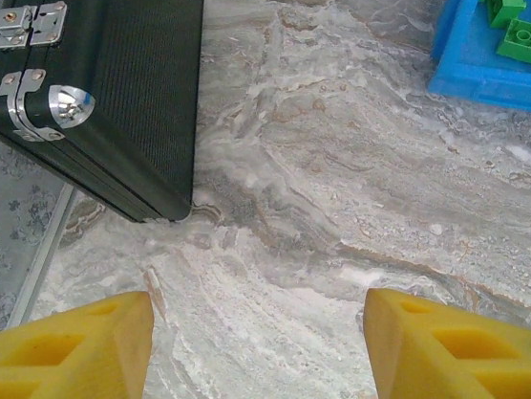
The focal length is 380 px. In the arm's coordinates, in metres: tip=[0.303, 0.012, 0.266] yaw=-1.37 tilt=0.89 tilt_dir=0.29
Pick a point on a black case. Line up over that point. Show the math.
Black case: at (103, 64)
Going straight down, the gripper lands at: (289, 337)
Error right in the picture ≈ -0.089 m
Error up in the picture ≈ 0.129 m
Picture right, in the arm's axes = (cos(yaw), sin(yaw)) = (cos(-1.37), sin(-1.37)) = (0.199, -0.980)
Picture up, in the arm's axes = (-sin(yaw), cos(yaw)) = (0.980, 0.199)
Move = error right × picture right + error up × picture up = -0.089 × (0.199, -0.980) + 0.129 × (0.980, 0.199) = (0.109, 0.113) m
Goal = tip + move = (0.303, 0.012) + (0.109, 0.113) = (0.412, 0.125) m
Distance to move = √(0.109² + 0.113²) = 0.157 m
Lined up to begin with (within 0.02 m)? 0.157 ≥ 0.02, so no
